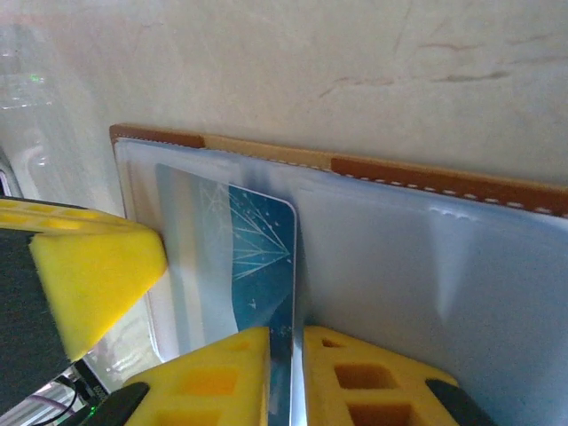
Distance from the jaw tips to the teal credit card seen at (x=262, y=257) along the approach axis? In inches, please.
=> 0.3 in.
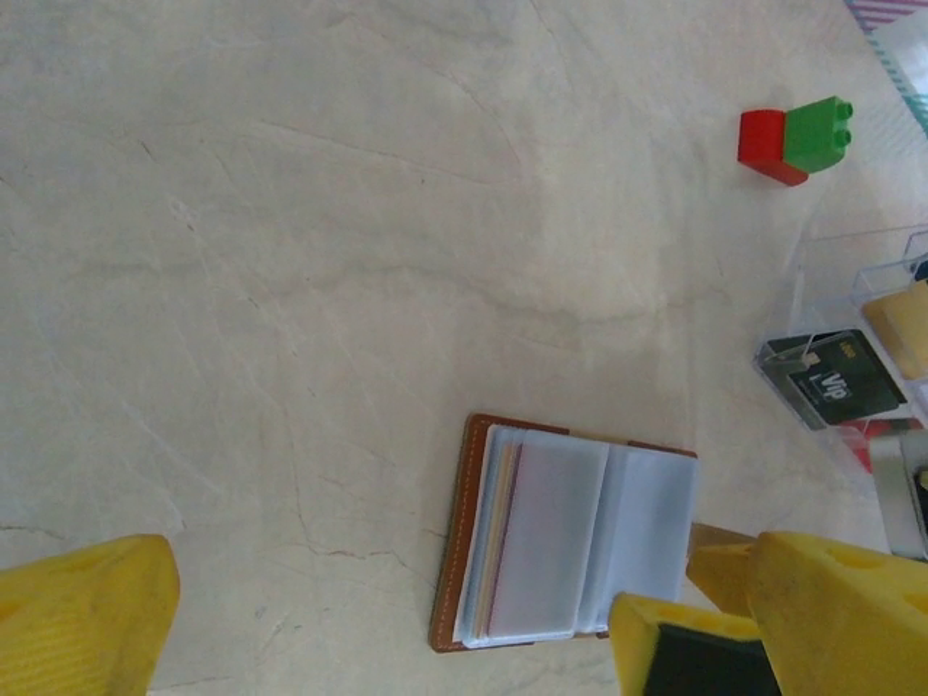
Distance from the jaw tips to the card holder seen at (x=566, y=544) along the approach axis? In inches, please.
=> 5.4 in.
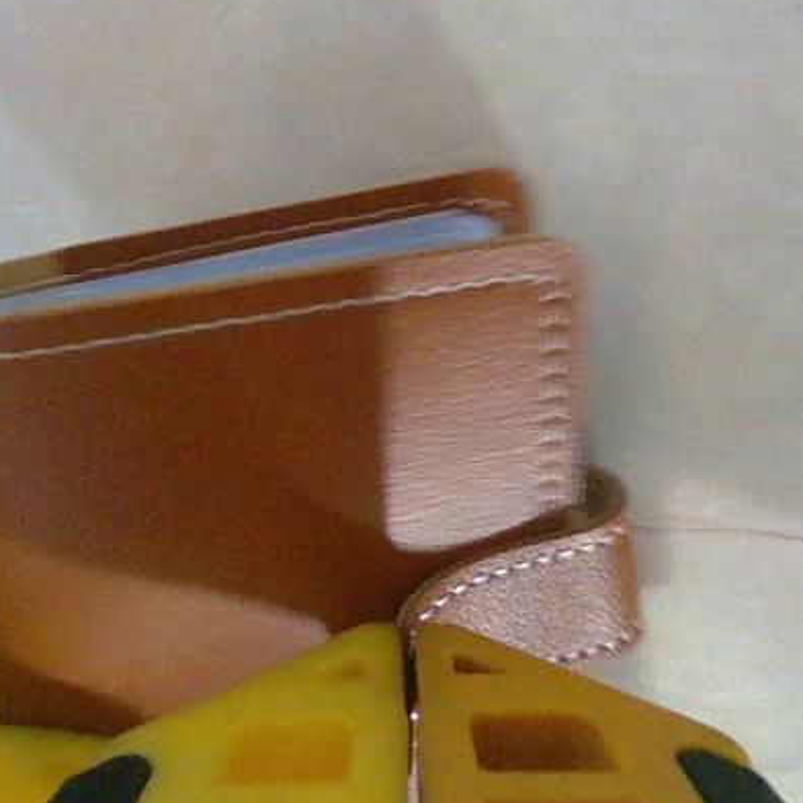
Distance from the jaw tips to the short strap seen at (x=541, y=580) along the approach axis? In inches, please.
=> 0.2 in.
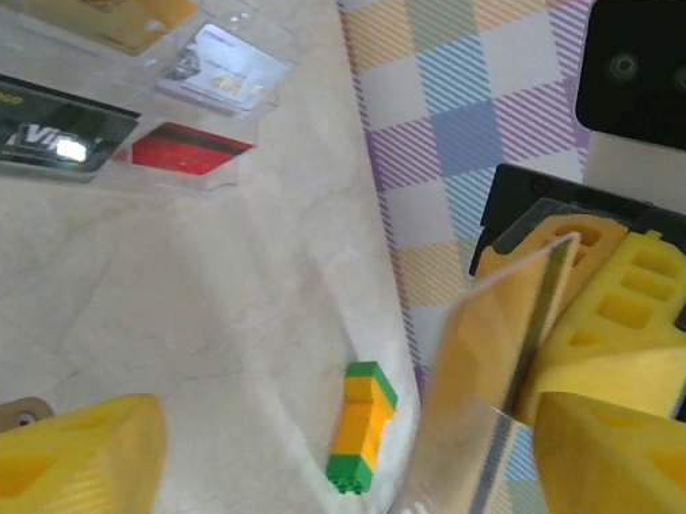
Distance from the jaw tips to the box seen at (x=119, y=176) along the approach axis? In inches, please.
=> 9.9 in.
